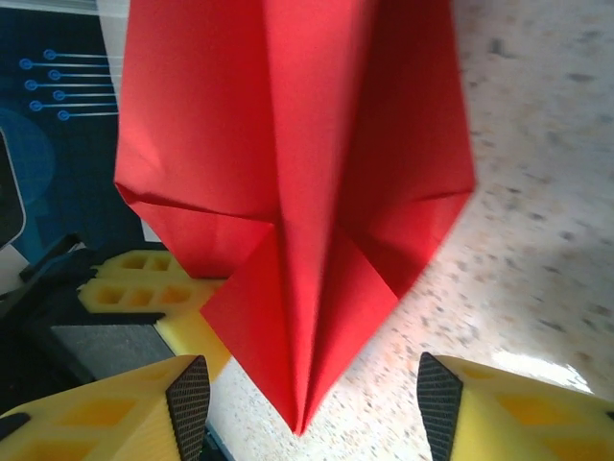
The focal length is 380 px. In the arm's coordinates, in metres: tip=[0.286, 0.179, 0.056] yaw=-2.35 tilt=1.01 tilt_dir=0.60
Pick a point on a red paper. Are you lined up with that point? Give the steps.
Red paper: at (295, 157)
Spot straight below the gripper: (448, 317)
Gap right in the picture ~ -0.027 m
Gap up in the picture ~ 0.050 m
Picture right, in the arm's axes = (cos(yaw), sin(yaw)) = (cos(-2.35), sin(-2.35)) = (-0.703, -0.711)
Picture up, in the arm's axes = (-sin(yaw), cos(yaw)) = (0.711, -0.703)
Move = gap right * picture right + gap up * picture up = -0.027 * (-0.703, -0.711) + 0.050 * (0.711, -0.703) = (0.055, -0.016) m
Goal = tip + move = (0.286, 0.179) + (0.055, -0.016) = (0.341, 0.163) m
Distance to move = sqrt(0.055**2 + (-0.016)**2) = 0.057 m
Lined up (within 0.02 m)? 0.057 >= 0.02, so no
